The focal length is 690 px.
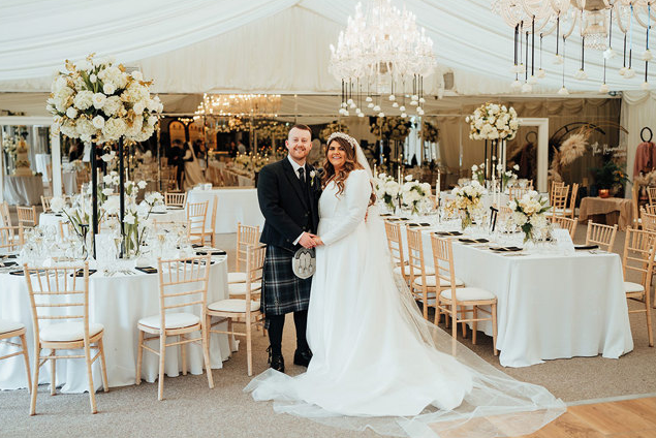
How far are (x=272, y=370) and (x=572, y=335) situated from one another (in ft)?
8.31

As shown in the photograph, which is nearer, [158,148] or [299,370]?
[299,370]

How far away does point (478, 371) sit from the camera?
515 cm

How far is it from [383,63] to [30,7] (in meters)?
4.41

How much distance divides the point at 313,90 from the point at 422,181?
129 inches

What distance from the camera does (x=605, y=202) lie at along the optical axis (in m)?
14.8

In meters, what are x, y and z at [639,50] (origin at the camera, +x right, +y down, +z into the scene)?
(4.23, -2.29, 9.36)

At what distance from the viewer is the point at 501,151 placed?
1668cm

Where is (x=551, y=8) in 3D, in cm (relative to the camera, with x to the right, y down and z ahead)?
(180, -170, 558)

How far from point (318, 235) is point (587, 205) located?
1148cm

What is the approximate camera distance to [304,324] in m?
5.52

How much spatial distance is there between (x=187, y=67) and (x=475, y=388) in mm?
11870

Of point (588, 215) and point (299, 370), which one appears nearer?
point (299, 370)

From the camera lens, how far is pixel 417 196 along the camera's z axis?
29.5 ft

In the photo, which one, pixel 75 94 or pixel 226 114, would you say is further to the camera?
pixel 226 114

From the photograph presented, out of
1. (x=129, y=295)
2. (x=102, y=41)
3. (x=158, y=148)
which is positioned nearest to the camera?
(x=129, y=295)

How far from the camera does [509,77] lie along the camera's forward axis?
14737 mm

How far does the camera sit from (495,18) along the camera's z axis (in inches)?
359

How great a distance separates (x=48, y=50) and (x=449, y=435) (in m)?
6.72

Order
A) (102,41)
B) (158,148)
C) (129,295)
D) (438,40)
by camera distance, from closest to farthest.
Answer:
(129,295), (102,41), (438,40), (158,148)

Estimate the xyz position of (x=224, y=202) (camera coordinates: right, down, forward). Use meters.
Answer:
(-2.14, -0.33, 14.35)

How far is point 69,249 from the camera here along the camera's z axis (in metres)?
5.54

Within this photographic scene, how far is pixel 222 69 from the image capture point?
15.1 metres
